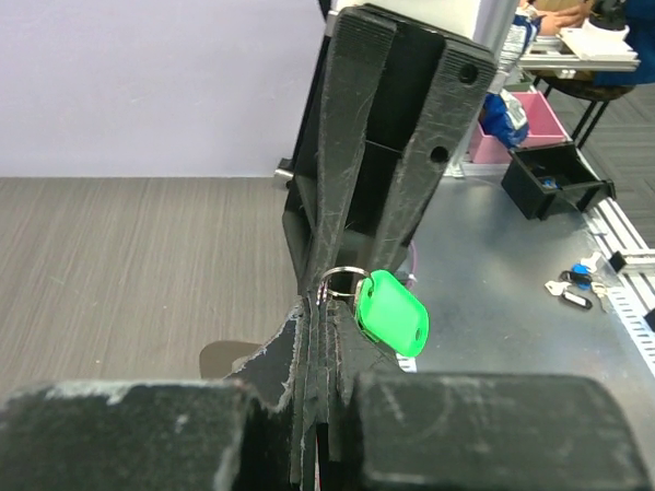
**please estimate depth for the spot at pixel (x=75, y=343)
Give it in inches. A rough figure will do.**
roughly 23 in

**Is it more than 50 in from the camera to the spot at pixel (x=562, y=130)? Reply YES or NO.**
NO

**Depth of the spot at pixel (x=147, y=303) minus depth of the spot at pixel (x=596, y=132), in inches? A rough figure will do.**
roughly -71 in

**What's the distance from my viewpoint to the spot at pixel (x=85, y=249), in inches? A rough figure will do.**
roughly 27 in

